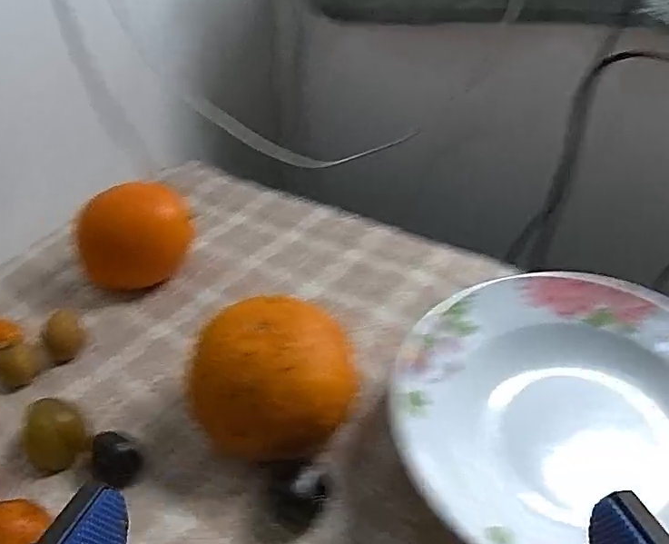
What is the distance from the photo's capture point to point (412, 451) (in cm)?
19.2

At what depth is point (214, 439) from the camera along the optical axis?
0.219 metres

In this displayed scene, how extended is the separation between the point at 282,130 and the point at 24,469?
0.452 m

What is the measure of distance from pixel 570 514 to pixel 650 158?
301 millimetres

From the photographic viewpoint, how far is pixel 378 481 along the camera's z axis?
0.220 m

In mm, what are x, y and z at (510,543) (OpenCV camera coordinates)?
(60, 91, 166)

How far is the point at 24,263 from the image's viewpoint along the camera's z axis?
359mm

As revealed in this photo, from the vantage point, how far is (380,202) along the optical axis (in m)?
0.559

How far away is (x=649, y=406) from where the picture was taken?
0.768 feet

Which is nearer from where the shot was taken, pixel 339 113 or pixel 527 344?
pixel 527 344

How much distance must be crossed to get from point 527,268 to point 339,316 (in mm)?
255

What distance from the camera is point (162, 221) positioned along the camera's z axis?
31.3 cm

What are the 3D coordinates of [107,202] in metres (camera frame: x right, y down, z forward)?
(-0.134, -0.044, 0.310)

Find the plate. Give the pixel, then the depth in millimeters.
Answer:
[577, 432], 227 millimeters

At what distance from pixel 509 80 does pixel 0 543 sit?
0.446 metres

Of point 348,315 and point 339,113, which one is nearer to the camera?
point 348,315

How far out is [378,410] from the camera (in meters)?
0.251
